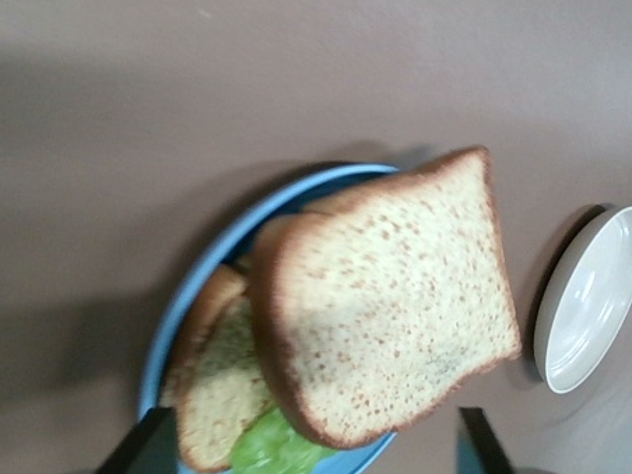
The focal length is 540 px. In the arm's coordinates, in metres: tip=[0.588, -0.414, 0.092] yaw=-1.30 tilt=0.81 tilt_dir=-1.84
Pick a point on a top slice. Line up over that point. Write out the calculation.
Top slice: pixel (390, 297)
Going straight down, the gripper lands at: (210, 325)
Offset right in the picture ≈ 0.066 m
Offset up in the picture ≈ -0.002 m
Picture right, in the arm's axes = (cos(yaw), sin(yaw)) = (cos(-1.30), sin(-1.30)) = (0.267, -0.964)
Picture up, in the arm's axes = (-sin(yaw), cos(yaw)) = (0.964, 0.267)
Move = offset right × picture right + offset up × picture up = 0.066 × (0.267, -0.964) + (-0.002) × (0.964, 0.267) = (0.016, -0.064) m
Target = tip + move = (0.588, -0.414) + (0.016, -0.064) = (0.604, -0.478) m
Distance to move = √(0.016² + (-0.064)²) = 0.066 m
Lined up already (within 0.02 m)? 0.066 ≥ 0.02, so no
